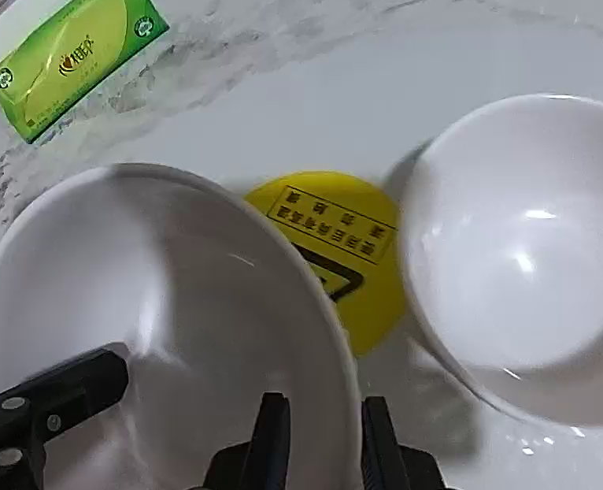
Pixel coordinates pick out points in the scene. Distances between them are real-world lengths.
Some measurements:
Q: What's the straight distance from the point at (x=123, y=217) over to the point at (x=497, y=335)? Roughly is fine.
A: 0.14 m
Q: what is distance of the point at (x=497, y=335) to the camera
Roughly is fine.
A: 0.18 m
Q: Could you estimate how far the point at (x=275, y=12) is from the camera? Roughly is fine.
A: 0.31 m
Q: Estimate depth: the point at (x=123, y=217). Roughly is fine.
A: 0.14 m
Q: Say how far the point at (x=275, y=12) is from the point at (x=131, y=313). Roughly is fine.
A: 0.24 m
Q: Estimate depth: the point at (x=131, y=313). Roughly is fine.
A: 0.16 m
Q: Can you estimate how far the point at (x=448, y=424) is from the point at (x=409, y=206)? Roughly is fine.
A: 0.09 m
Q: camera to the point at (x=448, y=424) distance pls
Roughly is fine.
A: 0.17 m
